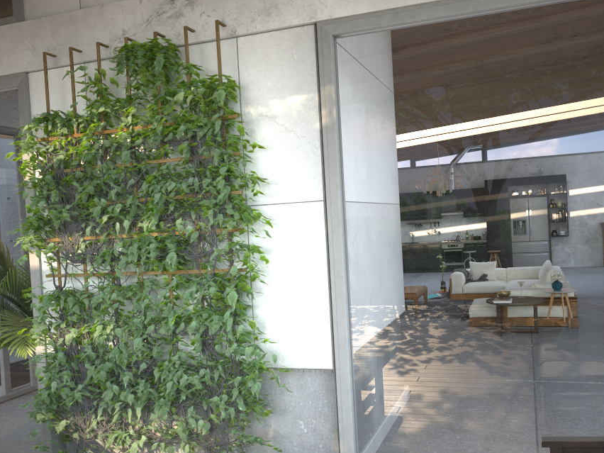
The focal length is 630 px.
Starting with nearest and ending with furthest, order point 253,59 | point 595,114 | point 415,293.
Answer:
point 595,114 < point 415,293 < point 253,59

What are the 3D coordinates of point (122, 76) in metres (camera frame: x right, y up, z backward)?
(-1.10, 0.93, -3.89)

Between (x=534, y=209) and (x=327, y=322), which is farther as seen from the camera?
(x=327, y=322)

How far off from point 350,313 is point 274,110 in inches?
47.7

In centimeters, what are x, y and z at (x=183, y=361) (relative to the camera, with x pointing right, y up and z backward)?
(-69, -79, -364)

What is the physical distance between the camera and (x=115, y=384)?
3781 mm

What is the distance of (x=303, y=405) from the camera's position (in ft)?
11.9

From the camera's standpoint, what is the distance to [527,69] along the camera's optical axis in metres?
3.13

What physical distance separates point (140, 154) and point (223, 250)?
792 mm

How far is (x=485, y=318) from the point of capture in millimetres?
3223

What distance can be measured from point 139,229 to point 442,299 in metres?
1.79

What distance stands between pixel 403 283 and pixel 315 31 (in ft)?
4.76

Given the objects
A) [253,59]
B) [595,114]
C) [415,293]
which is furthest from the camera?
[253,59]

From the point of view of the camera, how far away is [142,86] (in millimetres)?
3733

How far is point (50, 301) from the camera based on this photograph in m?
3.86

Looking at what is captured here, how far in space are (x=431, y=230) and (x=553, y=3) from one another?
1.25 m

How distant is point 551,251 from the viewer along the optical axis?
311cm

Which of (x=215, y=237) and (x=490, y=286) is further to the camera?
(x=215, y=237)

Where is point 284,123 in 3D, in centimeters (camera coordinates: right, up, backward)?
(-10, 58, -354)

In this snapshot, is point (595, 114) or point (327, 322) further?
point (327, 322)

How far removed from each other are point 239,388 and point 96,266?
1.15 m

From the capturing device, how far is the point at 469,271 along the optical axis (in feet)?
10.6

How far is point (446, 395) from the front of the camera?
330 centimetres
